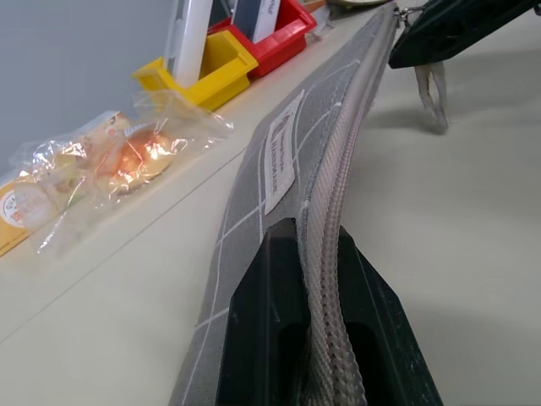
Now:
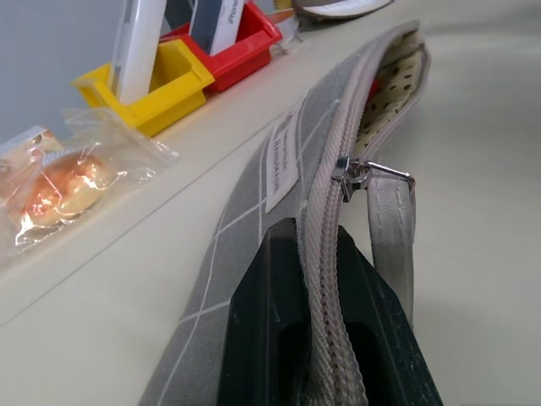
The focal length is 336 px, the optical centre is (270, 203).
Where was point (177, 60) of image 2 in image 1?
[224, 48]
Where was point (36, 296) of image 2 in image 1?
[135, 232]
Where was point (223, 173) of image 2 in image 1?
hidden
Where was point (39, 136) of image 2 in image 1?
[113, 117]
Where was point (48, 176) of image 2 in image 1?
[131, 144]
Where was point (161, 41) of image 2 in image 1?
[209, 33]
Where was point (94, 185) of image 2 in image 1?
[167, 151]
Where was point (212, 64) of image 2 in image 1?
[256, 50]
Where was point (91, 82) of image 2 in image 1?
[153, 70]
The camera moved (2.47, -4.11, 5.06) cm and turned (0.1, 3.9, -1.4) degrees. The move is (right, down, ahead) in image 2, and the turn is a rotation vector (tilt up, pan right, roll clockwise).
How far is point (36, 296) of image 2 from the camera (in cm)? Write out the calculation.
Same point in image 1: (135, 232)
Lens distortion: small
With the camera's turn undone = (135, 232) rotated by (-0.1, -3.9, 1.4) degrees = (107, 230)
Disparity in x = 107 - 36 = 71 px
Pixels from centre = 107 - 270 = -163 px
Depth = (focal length · move right - pixels from centre · move ahead) / disparity = (336 · 2.47 - (-163) · 5.06) / 71 = (829.92 - (-824.78)) / 71 = 1654.7 / 71 = 23.3 cm
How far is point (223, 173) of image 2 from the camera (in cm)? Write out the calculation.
Same point in image 1: hidden, so can't triangulate
Estimated depth ≈ 26.7 cm
